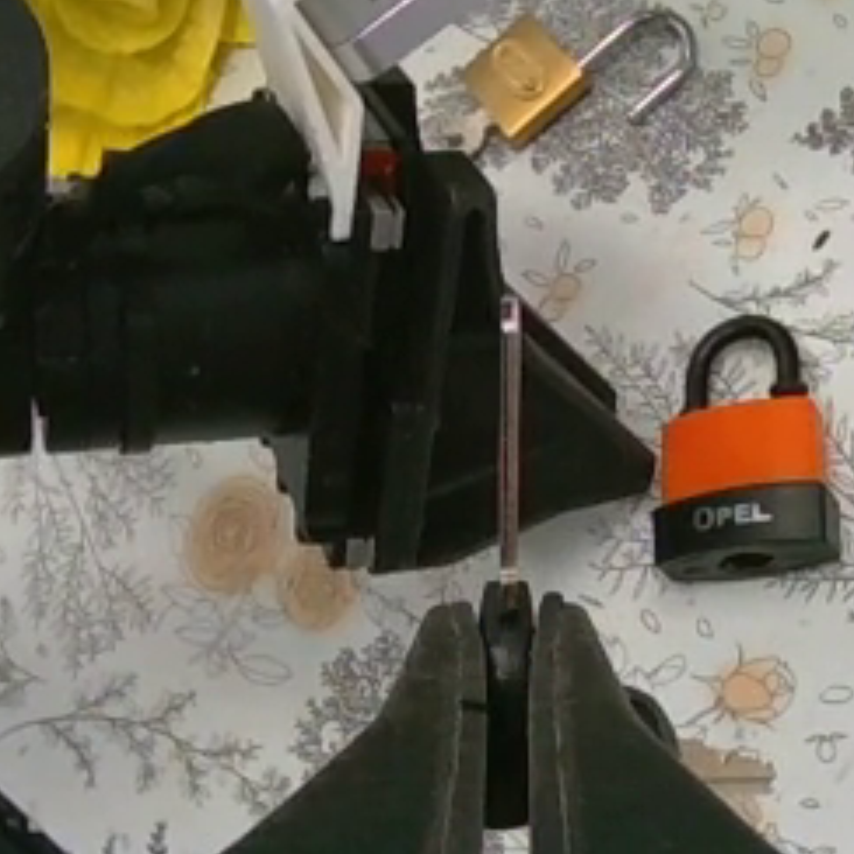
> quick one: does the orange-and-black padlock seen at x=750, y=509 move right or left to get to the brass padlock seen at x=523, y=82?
Left.
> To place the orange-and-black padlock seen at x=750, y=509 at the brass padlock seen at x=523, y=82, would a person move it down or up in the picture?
Up.
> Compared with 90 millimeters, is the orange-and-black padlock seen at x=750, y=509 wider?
No.
